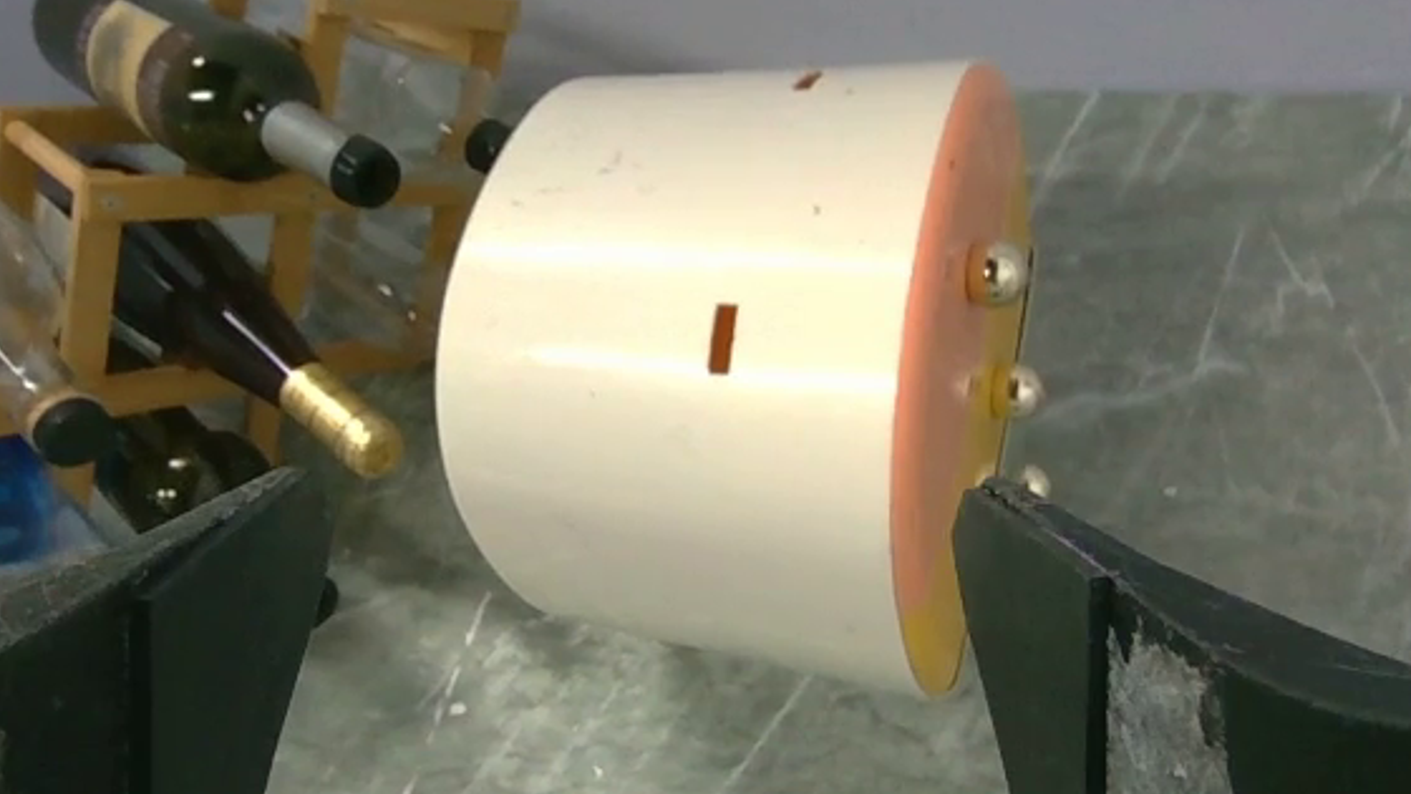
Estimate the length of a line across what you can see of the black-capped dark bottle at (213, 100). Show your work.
True size ≈ 6.7 cm
Edges: (187, 157), (248, 27)
Apparent size = sqrt((248 - 187)^2 + (157 - 27)^2) = 144 px
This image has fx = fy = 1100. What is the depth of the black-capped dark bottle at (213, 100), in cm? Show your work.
Distance from the camera = focal length * true size / apparent size = 1100 * 6.7 / 144 = 51.2 cm
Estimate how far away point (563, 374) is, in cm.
36.3
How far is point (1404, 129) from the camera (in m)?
0.599
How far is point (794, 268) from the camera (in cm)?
33.7
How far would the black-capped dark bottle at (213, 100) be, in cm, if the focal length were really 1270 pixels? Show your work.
Distance from the camera = focal length * true size / apparent size = 1270 * 6.7 / 144 = 59.1 cm
